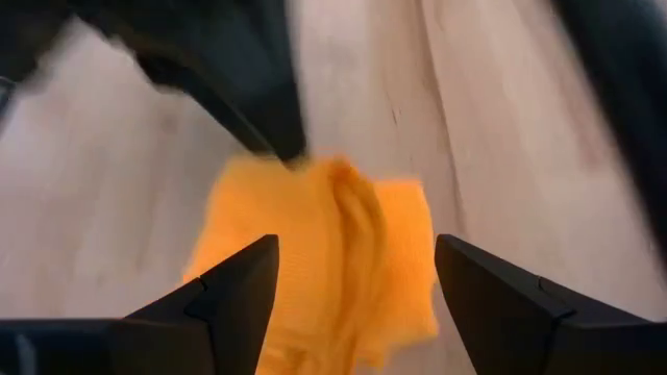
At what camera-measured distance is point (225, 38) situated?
117 mm

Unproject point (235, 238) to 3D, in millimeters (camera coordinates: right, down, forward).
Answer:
(-52, 26, 185)

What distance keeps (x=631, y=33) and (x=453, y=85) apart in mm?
114

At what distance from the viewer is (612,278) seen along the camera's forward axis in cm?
15.8

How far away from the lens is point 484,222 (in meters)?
0.177

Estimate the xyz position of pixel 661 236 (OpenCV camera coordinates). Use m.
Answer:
(0.160, 0.023, 0.162)

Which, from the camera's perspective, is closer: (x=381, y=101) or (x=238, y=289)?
(x=238, y=289)

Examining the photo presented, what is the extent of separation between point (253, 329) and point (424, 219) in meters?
0.117

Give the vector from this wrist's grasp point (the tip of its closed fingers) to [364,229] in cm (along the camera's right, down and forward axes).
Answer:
(0.6, 0.1, 5.8)

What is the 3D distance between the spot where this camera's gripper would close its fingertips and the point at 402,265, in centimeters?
6.4

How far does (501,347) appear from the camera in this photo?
0.242ft

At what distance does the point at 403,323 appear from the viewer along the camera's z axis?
155mm

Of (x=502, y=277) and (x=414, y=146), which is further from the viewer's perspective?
(x=414, y=146)

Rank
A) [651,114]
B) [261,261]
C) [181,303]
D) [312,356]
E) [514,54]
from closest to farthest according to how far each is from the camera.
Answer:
[181,303], [261,261], [312,356], [651,114], [514,54]

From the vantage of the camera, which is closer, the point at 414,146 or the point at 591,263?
the point at 591,263

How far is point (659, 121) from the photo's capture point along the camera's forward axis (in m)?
0.185

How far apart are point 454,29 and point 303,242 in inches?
7.17

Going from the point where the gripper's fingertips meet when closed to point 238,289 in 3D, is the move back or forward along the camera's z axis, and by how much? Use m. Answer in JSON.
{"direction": "back", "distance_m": 0.039}

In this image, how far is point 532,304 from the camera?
64 mm

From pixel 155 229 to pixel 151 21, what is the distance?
5.31 inches

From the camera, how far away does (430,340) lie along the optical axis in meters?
0.159

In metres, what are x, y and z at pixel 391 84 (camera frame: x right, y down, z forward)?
(0.040, -0.069, 0.223)

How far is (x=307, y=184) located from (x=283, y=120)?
5.7 cm

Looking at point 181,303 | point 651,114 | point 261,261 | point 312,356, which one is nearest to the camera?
point 181,303

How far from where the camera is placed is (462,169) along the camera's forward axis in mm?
192

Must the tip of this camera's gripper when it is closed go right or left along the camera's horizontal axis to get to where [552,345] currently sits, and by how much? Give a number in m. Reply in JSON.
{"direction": "right", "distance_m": 0.029}

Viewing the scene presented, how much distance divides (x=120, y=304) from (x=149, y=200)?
0.207ft
